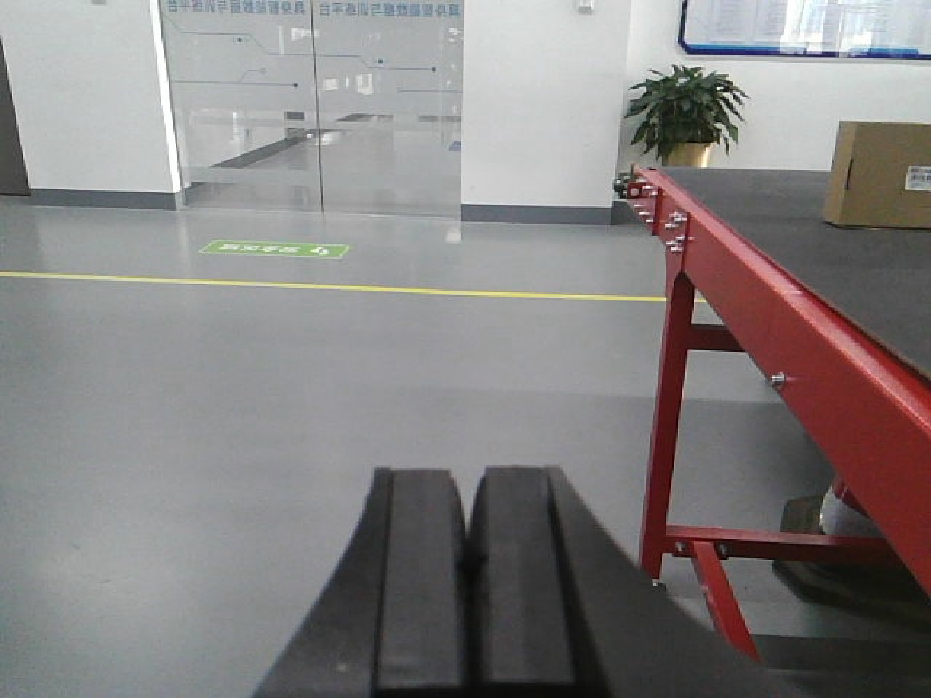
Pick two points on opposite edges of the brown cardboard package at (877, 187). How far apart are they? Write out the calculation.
Real size ≈ 14.3 cm
Edge pixels: (876, 227), (879, 122)
Apparent size = √((879 − 876)² + (227 − 122)²) = 105 px
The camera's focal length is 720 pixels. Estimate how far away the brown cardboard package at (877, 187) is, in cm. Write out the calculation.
Depth = focal length × real size / apparent size = 720 × 14.3 / 105 = 98.1 cm
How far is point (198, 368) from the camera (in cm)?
233.5
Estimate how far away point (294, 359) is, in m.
2.407
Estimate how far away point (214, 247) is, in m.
3.743
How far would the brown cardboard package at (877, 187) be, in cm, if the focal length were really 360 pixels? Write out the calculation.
Depth = focal length × real size / apparent size = 360 × 14.3 / 105 = 49.0 cm
